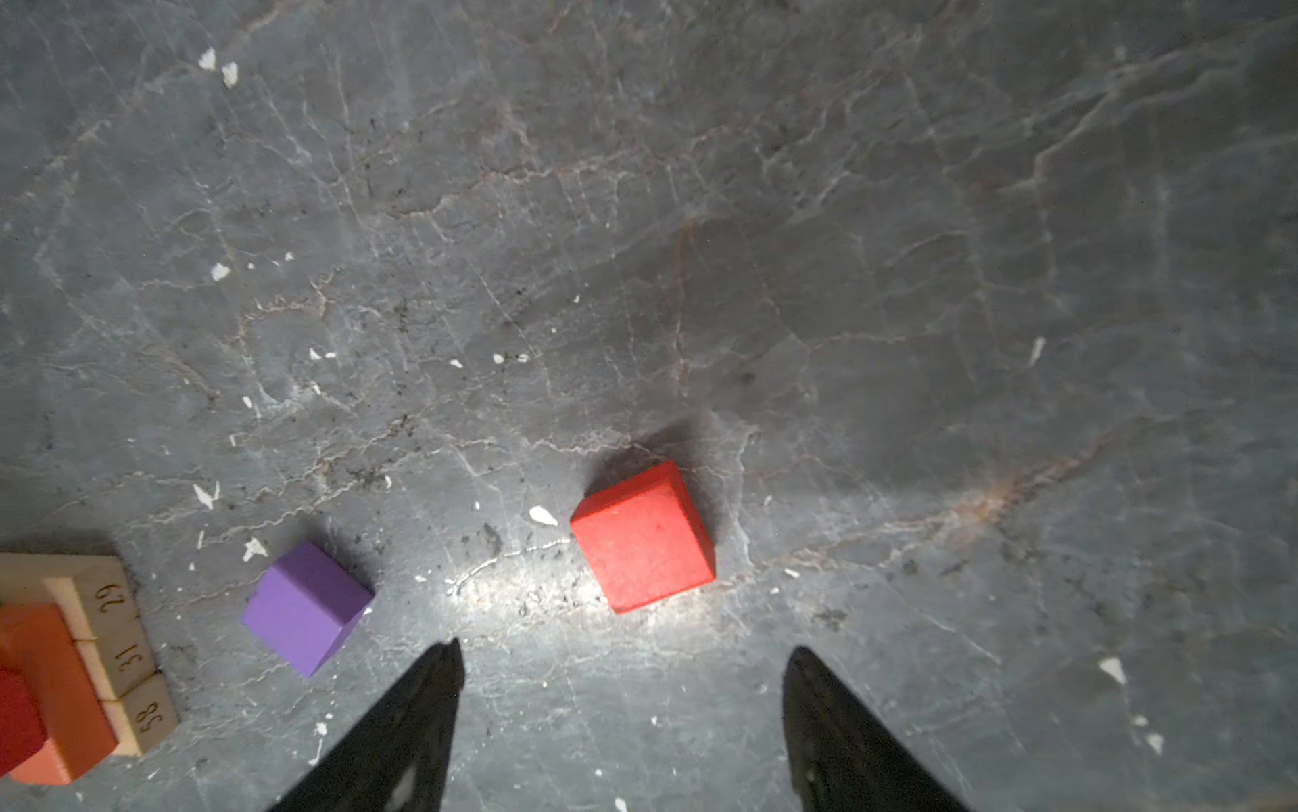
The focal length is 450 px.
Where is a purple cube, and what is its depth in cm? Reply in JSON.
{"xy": [306, 606], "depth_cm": 14.4}
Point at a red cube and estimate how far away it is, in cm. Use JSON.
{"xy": [643, 538], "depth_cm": 11.9}
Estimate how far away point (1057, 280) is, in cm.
10.4
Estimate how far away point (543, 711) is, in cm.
15.7
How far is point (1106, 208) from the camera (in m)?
0.100
